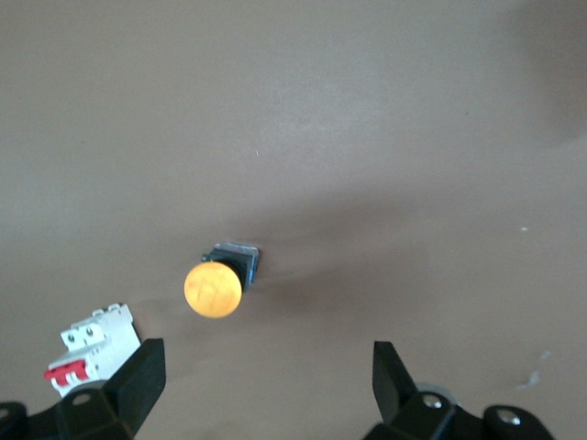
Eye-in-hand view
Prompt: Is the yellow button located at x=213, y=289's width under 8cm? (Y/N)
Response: Y

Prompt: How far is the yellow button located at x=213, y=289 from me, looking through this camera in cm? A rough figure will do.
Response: 24cm

